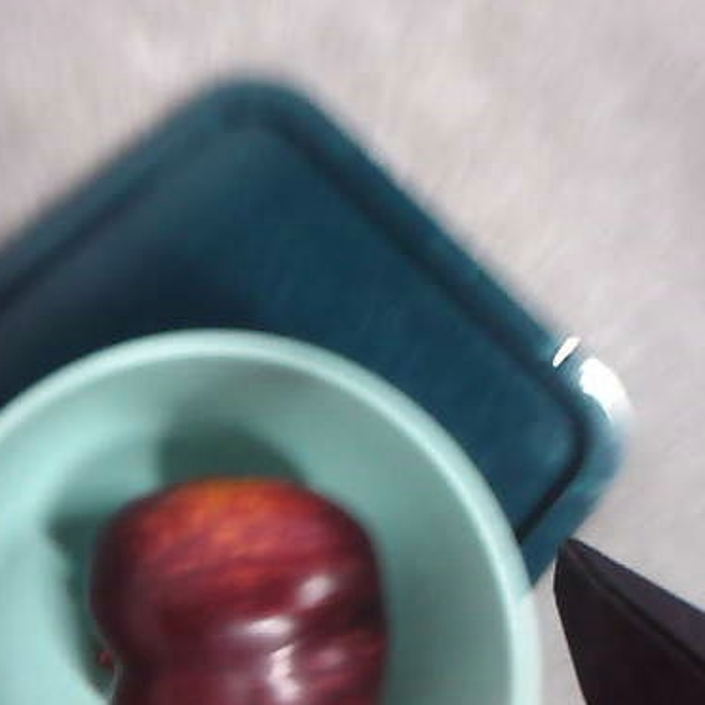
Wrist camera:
To tow the plum seen at (242, 637) closer to the centre of the photo, which side of it should the rope be tied to, left or right? -> right
When adding a border on one side to centre the plum seen at (242, 637), which side gets the border, right or left? -> left
